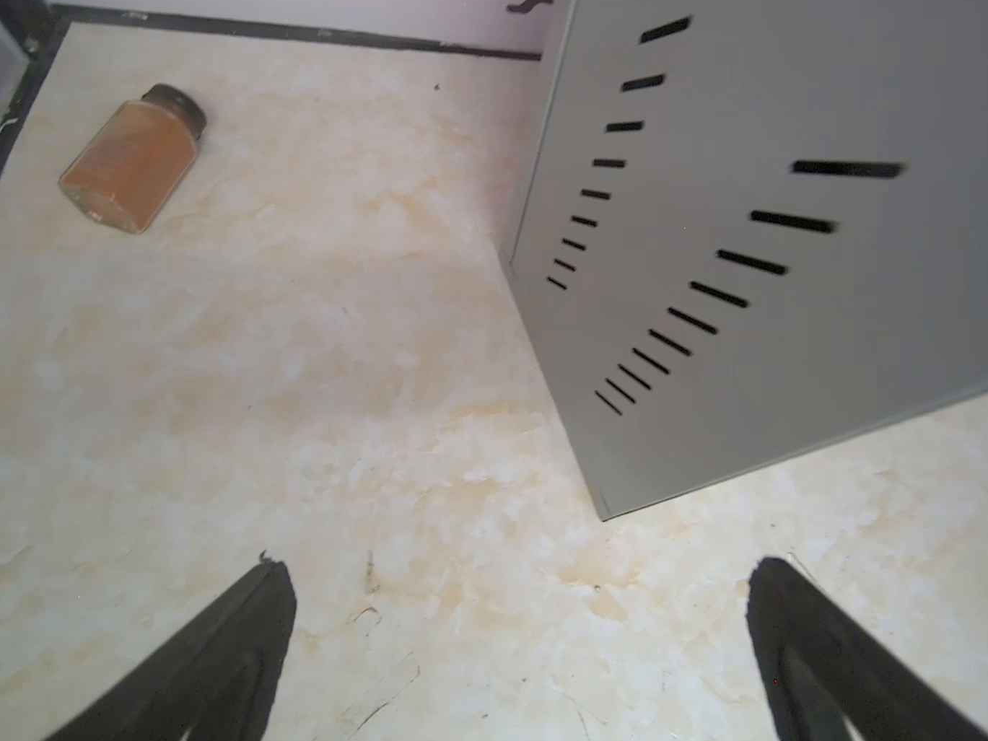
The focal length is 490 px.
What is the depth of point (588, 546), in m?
0.325
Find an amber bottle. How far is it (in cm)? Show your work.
Location: (133, 158)
Edges: (90, 218), (191, 98)
Size in pixels = √((191 − 90)² + (218 − 98)²) = 157 px
Real size ≈ 11.2 cm
Distance from the camera = focal length × real size / size in pixels = 490 × 11.2 / 157 = 35.0 cm
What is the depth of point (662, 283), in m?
0.203
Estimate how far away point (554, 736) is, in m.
0.279
